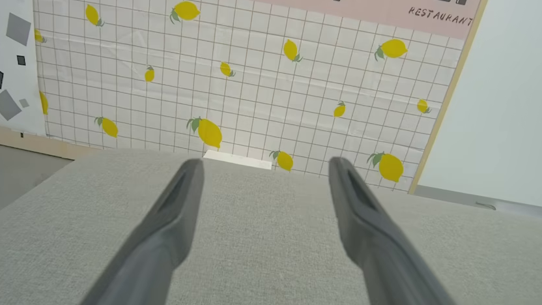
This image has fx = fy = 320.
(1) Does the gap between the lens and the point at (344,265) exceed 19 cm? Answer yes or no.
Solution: yes
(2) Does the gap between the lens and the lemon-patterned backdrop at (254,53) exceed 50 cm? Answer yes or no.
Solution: yes
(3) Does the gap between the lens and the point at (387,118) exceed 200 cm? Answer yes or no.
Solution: no
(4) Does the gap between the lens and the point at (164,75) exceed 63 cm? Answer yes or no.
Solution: yes
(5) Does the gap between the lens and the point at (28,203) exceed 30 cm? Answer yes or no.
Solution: yes
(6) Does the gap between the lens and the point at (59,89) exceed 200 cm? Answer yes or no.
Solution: no
